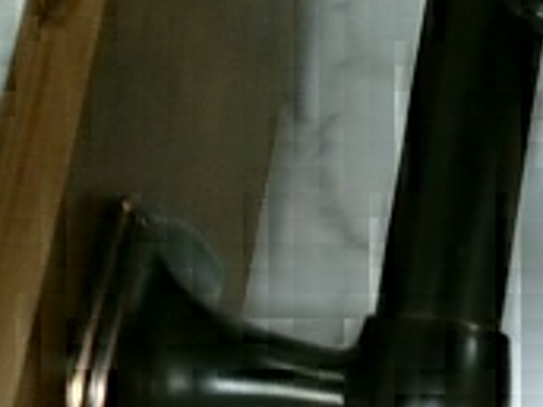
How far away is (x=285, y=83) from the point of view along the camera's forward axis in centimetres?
24.1

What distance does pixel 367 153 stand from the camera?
9.41 inches

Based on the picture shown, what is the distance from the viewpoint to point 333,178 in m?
0.240

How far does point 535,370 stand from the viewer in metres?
0.218

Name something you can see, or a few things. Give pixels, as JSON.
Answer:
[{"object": "flared dark post", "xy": [149, 370]}, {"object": "long dark bar handle", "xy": [434, 282]}]

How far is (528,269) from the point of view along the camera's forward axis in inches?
8.82

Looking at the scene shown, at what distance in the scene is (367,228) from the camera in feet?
0.770
